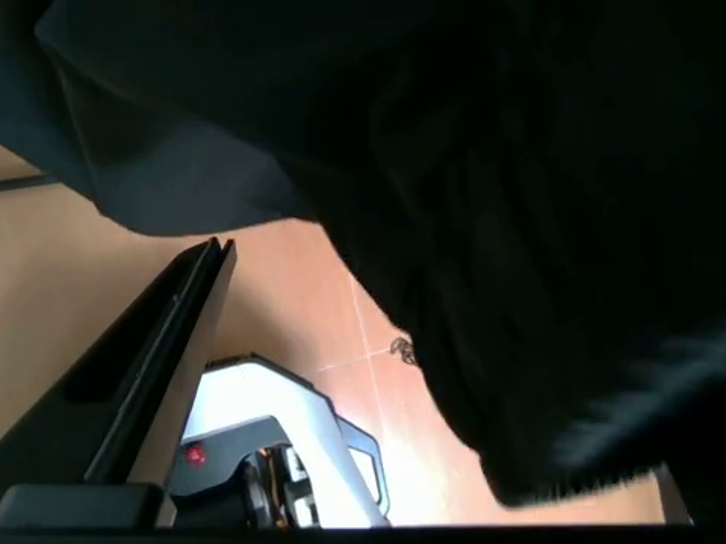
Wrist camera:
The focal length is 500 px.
Operator: Depth to the surface at (43, 280), please.
Robot: It's 94.2 cm away.
Operator: Depth to the surface at (31, 238), please.
Robot: It's 93.7 cm away.
Operator: Depth to the surface at (99, 321), please.
Robot: It's 97.4 cm away.
Operator: Depth to the surface at (236, 307), please.
Robot: It's 106.4 cm away.
Operator: Depth to the surface at (336, 516), please.
Robot: It's 83.9 cm away.
Operator: Depth to the surface at (316, 413), please.
Robot: It's 84.3 cm away.
